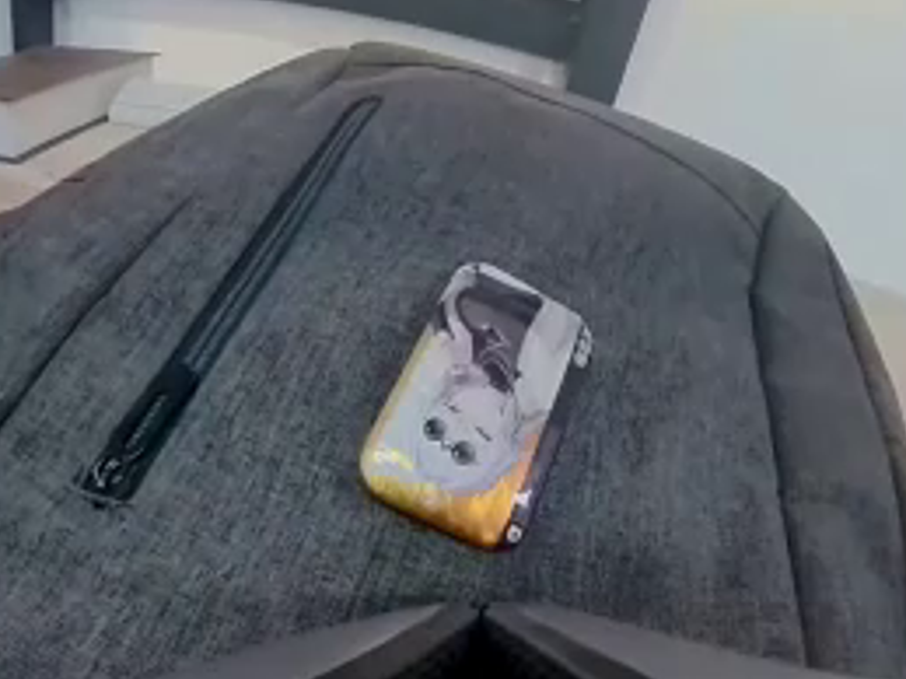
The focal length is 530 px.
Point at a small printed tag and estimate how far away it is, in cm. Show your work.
Location: (477, 411)
Edges: (404, 368), (545, 439)
Size in pixels = √((545 - 404)² + (439 - 368)²) = 158 px
True size ≈ 4.0 cm
Distance from the camera = focal length · true size / size in pixels = 530 · 4.0 / 158 = 13.4 cm
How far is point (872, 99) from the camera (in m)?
0.691
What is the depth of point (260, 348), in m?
0.132
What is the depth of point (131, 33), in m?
0.690
